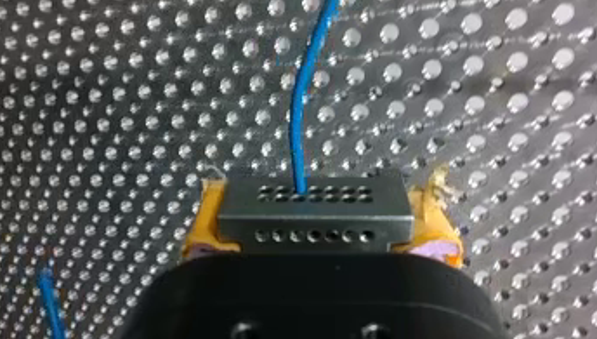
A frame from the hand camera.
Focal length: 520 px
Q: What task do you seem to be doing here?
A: Handling a wire and a connector-like block
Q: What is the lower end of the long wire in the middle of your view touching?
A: The grey block with holes
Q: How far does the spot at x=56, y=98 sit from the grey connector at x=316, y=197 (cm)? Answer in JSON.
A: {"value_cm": 30.3}
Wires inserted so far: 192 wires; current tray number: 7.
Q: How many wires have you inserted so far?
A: You have inserted 192 wires so far.
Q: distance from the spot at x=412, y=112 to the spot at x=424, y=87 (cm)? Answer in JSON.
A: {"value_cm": 1.5}
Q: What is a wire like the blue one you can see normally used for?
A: It is normally used to carry electrical power or signals.
